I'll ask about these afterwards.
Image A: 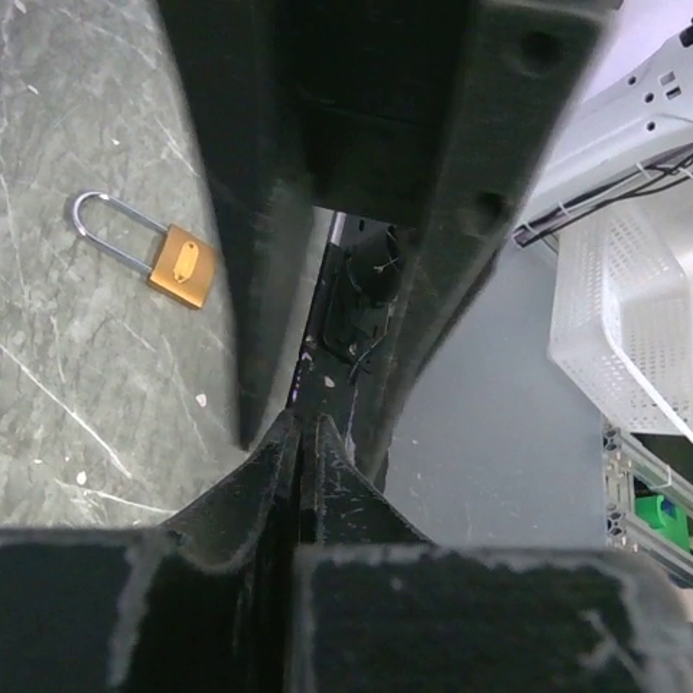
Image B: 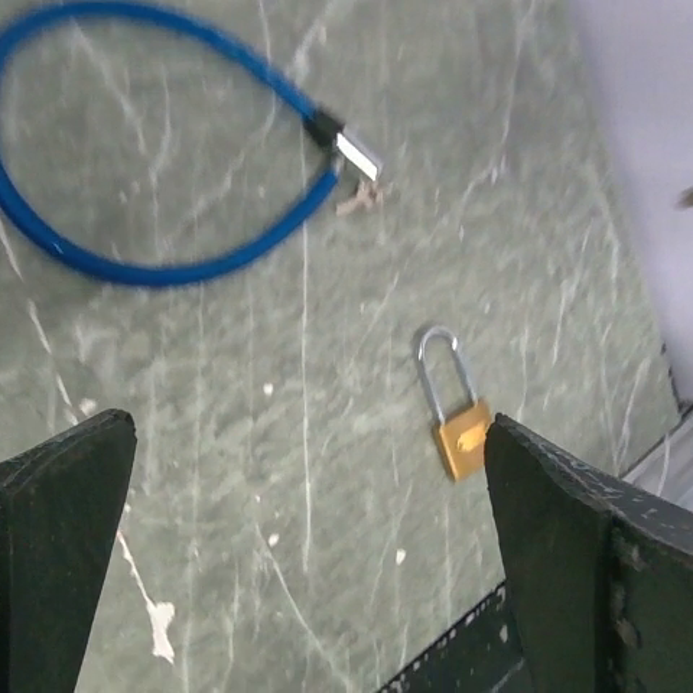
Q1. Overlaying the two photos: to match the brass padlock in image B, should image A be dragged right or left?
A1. Right

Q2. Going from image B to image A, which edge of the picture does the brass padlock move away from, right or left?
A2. Right

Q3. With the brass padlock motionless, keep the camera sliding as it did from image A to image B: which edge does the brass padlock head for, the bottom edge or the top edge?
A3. The bottom edge

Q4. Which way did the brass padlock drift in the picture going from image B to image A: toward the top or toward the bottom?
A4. Toward the top

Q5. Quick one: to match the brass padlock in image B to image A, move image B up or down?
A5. Up

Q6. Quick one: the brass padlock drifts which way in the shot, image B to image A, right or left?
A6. Left

